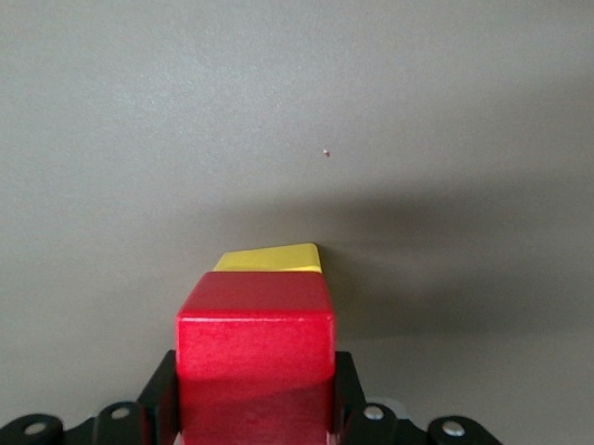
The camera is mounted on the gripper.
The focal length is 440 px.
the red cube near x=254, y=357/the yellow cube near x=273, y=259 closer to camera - The red cube.
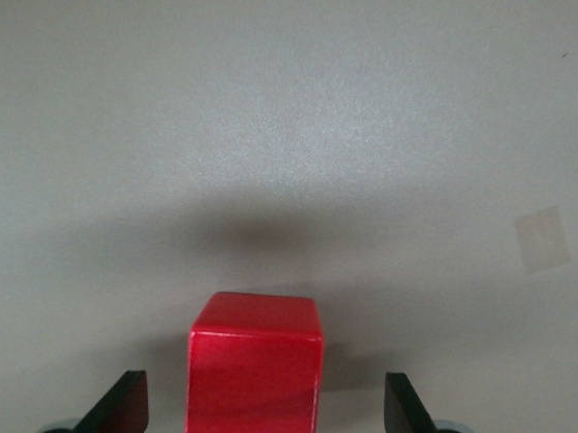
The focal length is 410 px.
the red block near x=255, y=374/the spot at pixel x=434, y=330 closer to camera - The red block near x=255, y=374.
